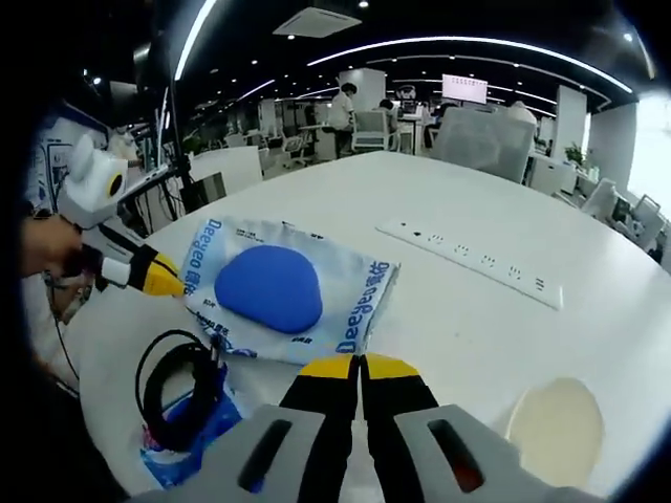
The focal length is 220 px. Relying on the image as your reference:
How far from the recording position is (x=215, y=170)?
1.567 meters

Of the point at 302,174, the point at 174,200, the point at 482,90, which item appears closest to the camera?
the point at 302,174

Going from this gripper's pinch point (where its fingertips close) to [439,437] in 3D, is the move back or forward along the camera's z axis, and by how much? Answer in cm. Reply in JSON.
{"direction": "back", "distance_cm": 7.9}

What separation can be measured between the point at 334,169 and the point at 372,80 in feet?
17.145

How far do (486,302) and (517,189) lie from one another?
1.905 feet

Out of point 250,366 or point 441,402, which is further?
point 250,366

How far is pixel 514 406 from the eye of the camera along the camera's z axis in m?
0.115

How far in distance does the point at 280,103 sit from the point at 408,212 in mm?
5778

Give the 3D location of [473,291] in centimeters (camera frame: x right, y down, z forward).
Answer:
(13.8, 4.2, 22.8)

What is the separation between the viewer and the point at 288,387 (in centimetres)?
15.2

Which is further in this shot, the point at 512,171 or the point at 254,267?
the point at 512,171

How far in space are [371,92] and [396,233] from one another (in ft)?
17.867

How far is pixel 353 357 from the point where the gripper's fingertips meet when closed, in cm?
2.4

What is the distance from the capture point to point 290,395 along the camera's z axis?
71 millimetres

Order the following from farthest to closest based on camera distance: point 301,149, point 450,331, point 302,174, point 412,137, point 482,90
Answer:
point 301,149 > point 412,137 > point 482,90 > point 302,174 > point 450,331

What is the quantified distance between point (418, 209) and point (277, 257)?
0.985 feet

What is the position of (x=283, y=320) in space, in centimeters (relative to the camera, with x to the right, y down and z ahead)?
(-5.8, 5.4, 17.4)

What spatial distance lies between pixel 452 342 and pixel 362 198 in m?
0.349

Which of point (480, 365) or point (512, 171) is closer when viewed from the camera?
point (480, 365)

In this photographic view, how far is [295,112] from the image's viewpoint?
4597mm

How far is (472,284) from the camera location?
0.237 m

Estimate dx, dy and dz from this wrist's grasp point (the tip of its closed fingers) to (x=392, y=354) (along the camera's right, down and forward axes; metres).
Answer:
(0.022, 0.030, 0.048)

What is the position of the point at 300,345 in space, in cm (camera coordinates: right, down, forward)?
(-4.2, 7.1, 16.3)

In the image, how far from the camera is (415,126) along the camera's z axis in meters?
2.875

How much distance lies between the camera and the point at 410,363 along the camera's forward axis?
167 millimetres

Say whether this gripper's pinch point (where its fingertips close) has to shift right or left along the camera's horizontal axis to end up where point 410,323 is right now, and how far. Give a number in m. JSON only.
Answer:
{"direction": "right", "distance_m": 0.043}

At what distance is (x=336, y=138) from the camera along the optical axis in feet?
10.726
